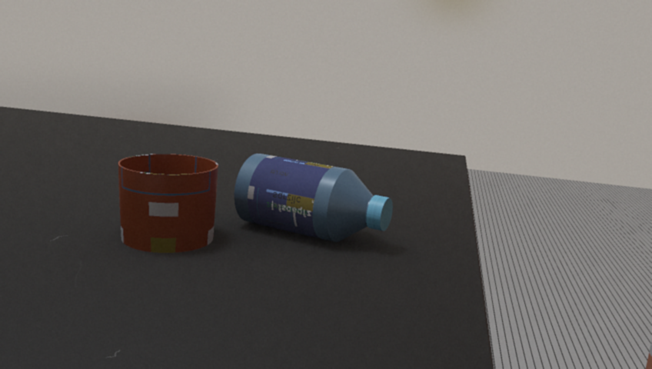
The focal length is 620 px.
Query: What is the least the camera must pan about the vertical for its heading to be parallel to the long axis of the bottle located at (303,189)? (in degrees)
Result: 64
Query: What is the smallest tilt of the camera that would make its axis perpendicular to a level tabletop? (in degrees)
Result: 76
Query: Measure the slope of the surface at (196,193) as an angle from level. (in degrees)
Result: 88
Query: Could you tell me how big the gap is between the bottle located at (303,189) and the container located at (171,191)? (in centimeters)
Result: 2.3
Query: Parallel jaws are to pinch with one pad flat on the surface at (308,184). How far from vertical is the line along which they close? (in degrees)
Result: 52
